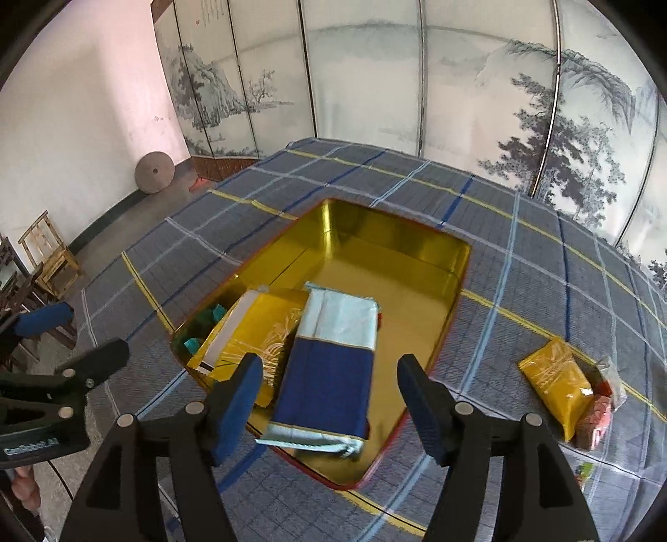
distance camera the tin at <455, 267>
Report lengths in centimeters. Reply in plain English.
Along the camera's viewing axis, the tin at <455, 267> is 24.7 cm out.
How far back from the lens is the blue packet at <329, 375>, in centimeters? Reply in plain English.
The estimated depth of the blue packet at <329, 375> from the camera is 14.7 cm.
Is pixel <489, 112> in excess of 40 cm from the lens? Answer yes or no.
yes
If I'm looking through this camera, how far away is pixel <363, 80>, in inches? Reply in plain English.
Pixel <363, 80> appears at a camera distance of 30.1 in.
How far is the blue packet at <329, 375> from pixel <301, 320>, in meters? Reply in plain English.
The real-world distance between the blue packet at <329, 375> and pixel <301, 320> is approximately 0.046 m.
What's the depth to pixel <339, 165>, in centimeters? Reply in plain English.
Pixel <339, 165> appears at a camera distance of 47.1 cm.
